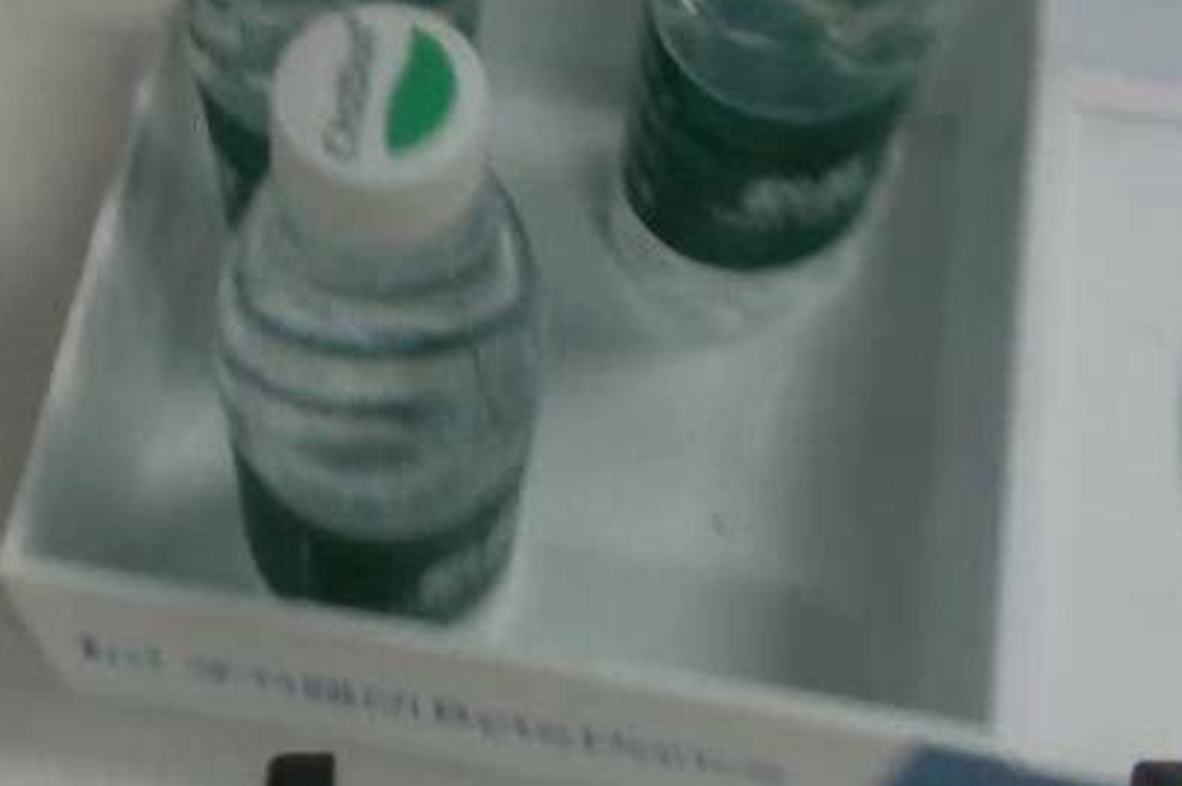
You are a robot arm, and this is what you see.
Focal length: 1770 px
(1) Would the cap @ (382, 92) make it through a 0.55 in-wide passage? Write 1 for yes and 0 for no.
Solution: 0
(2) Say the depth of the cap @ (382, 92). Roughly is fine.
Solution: About 10 in.
